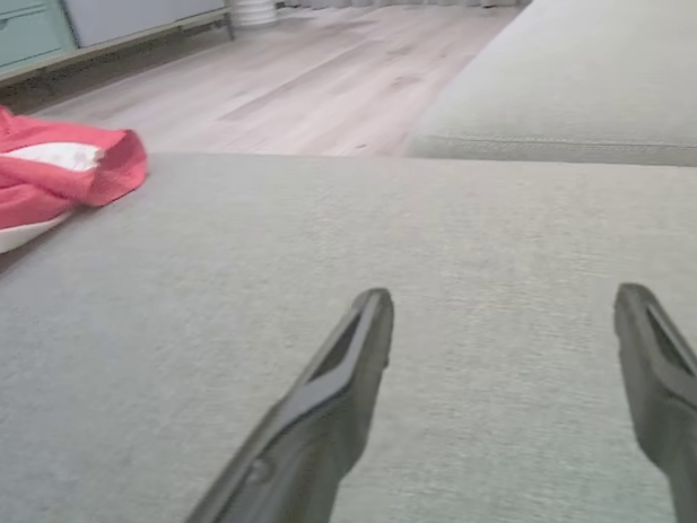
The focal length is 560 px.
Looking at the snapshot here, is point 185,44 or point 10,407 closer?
point 10,407

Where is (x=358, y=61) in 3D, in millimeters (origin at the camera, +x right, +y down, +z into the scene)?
(47, -851, 2431)

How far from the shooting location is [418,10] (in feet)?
11.405

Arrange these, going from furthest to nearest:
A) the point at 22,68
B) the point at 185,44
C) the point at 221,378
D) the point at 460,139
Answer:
the point at 185,44
the point at 22,68
the point at 460,139
the point at 221,378

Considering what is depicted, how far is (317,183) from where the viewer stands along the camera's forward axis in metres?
0.421

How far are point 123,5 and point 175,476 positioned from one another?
8.855 ft

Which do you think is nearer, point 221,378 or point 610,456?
point 610,456

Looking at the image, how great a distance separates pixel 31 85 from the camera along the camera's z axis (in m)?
2.659

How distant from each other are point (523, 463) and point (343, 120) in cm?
167.5

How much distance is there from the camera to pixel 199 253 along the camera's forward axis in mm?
346

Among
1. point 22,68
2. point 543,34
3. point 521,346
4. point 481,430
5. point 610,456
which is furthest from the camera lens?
point 22,68

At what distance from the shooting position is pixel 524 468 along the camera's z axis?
18.0cm

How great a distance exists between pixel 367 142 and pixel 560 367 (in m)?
1.427

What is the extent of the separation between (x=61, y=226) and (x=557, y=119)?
1.472 feet

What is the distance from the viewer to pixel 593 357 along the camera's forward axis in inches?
8.31

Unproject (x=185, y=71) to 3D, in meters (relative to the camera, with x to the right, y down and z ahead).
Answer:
(-0.677, -0.820, 2.643)

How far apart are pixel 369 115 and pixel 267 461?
5.834 feet

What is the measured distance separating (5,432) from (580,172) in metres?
0.351

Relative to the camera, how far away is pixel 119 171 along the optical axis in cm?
49.2

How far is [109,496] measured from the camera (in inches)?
8.57

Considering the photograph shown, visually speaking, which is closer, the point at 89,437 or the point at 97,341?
the point at 89,437

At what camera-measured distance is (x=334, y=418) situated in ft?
0.269

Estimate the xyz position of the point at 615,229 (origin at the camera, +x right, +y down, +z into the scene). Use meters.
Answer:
(0.147, -0.018, 0.289)
